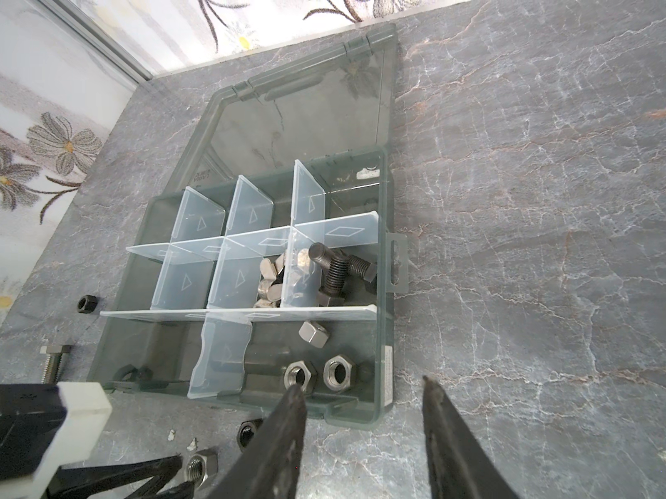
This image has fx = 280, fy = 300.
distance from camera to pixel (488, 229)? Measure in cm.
21.7 cm
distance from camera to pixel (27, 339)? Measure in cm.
48.0 cm
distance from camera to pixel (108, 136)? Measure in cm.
65.8 cm
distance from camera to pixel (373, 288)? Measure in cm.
22.2 cm
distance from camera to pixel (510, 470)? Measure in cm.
16.8 cm
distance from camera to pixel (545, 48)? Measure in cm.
24.5 cm
